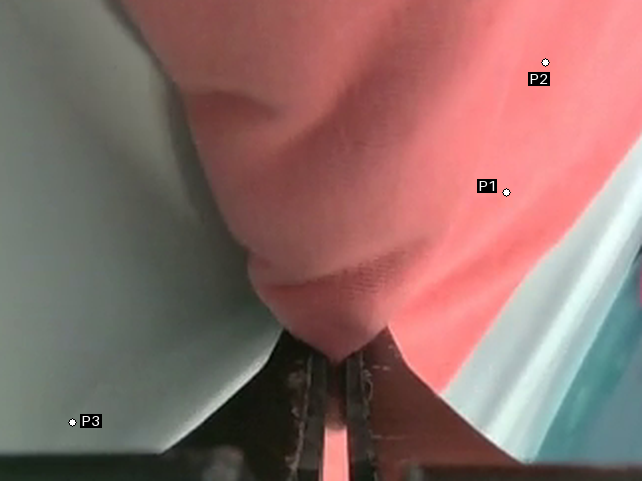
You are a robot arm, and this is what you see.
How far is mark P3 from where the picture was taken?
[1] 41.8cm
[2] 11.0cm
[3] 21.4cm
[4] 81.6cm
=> 2
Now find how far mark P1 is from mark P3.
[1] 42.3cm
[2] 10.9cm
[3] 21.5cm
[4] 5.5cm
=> 2
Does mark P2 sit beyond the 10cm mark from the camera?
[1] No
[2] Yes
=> 2
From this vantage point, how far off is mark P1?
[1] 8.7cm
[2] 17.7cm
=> 2
